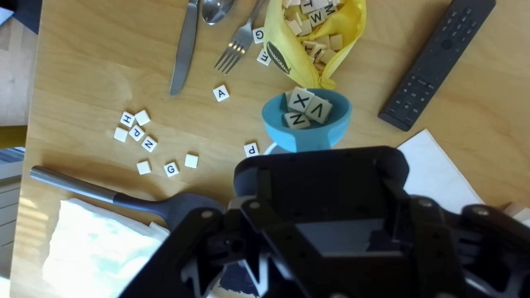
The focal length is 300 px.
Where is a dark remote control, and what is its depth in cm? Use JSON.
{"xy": [466, 15], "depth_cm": 36.3}
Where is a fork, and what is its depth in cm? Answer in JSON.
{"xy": [242, 40], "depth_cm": 43.1}
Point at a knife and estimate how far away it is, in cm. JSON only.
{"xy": [186, 42], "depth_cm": 44.1}
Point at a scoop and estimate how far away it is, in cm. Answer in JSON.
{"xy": [172, 208], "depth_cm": 47.4}
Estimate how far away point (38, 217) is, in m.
0.524
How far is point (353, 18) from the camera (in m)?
0.382
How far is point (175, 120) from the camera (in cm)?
46.4
